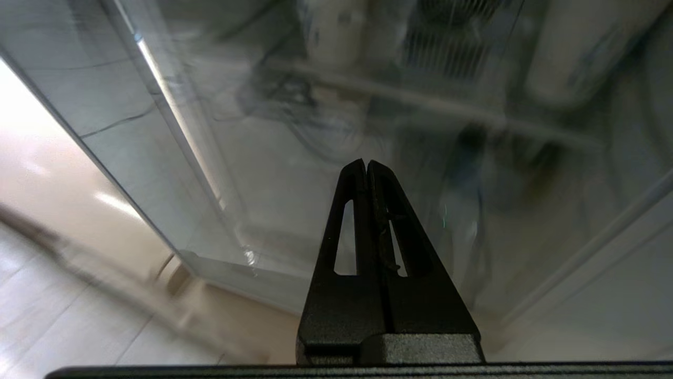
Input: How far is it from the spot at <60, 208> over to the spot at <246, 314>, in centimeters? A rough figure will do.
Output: Around 34 cm.
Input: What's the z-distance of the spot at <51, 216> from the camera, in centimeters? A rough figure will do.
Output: Close to 50 cm.
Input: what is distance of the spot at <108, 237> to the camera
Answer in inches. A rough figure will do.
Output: Approximately 18 in.
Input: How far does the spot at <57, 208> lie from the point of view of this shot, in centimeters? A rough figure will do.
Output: Somewhere near 50 cm.
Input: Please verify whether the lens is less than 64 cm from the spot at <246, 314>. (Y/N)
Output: Y
